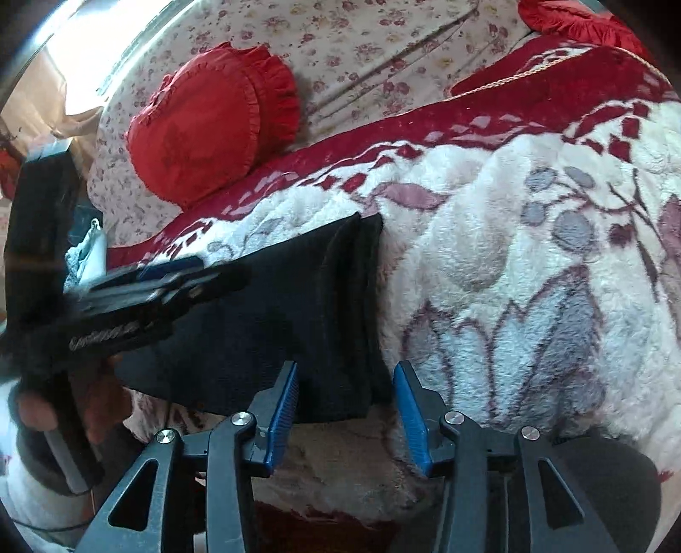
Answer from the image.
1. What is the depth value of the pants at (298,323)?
5.6 inches
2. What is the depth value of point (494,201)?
5.5 inches
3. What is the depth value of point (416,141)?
8.1 inches
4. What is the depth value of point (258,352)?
5.9 inches
